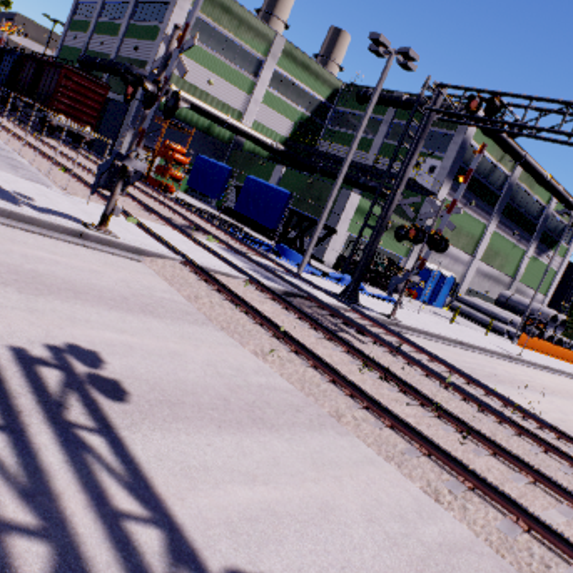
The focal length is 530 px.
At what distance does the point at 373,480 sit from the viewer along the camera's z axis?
6.49 m

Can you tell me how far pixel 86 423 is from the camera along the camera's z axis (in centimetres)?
550

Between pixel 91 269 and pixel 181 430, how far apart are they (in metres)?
6.09

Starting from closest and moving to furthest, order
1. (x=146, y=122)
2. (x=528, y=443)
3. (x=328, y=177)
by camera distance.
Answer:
(x=528, y=443), (x=146, y=122), (x=328, y=177)

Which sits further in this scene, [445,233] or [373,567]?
[445,233]

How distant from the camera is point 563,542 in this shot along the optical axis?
19.8 feet

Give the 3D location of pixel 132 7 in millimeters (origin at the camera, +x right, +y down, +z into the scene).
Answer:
(-11821, -22461, 47232)

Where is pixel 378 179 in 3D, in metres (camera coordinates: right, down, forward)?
(7.85, -8.85, 44.07)

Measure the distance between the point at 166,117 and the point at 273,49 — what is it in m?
36.2

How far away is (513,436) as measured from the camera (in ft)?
35.6

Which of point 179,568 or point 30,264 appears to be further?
point 30,264

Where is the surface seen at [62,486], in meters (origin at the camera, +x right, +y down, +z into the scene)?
(-1.68, 1.56, 4.44)

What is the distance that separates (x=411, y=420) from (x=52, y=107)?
3767 centimetres

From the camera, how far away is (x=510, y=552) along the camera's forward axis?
19.1 feet

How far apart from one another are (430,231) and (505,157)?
88.6 ft

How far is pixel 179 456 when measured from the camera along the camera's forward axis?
5.47 m

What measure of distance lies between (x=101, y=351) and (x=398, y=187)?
1504 cm

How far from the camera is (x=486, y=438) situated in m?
9.21

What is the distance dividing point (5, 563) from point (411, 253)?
38.2 metres

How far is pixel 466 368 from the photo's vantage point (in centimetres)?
1824

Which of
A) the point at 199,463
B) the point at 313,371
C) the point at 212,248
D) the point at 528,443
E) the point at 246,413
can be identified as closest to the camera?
the point at 199,463

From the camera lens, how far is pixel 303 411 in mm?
7939
